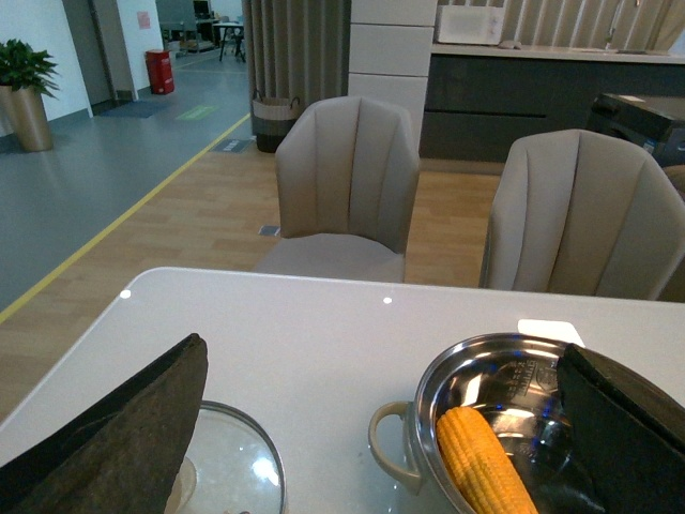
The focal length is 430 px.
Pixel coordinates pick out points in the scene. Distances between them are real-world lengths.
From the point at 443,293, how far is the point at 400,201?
673mm

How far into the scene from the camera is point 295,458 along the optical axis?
465 millimetres

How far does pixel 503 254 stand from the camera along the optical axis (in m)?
1.115

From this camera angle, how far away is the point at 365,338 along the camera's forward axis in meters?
0.646

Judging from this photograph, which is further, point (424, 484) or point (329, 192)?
point (329, 192)

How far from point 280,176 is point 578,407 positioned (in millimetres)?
1396

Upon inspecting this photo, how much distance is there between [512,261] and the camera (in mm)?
1146

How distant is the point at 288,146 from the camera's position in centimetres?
139.2

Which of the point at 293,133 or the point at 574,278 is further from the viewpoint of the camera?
the point at 293,133

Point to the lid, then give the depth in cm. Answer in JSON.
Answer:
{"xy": [230, 459], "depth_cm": 45.2}

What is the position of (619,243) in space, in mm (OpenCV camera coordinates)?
(739, -52, 1126)

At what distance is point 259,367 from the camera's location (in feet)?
1.927

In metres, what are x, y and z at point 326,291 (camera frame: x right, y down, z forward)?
(-0.025, 0.050, 0.746)

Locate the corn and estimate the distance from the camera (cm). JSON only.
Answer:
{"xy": [482, 467], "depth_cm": 33.8}

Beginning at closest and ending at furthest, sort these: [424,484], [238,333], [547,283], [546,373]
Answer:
[424,484]
[546,373]
[238,333]
[547,283]

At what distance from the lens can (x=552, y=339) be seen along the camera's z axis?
17.05 inches

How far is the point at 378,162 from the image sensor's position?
56.34 inches

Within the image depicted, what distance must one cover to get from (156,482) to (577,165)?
1.269 meters

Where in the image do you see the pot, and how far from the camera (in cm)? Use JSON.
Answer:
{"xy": [429, 403], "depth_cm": 37.3}

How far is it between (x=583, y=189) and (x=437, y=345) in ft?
2.503
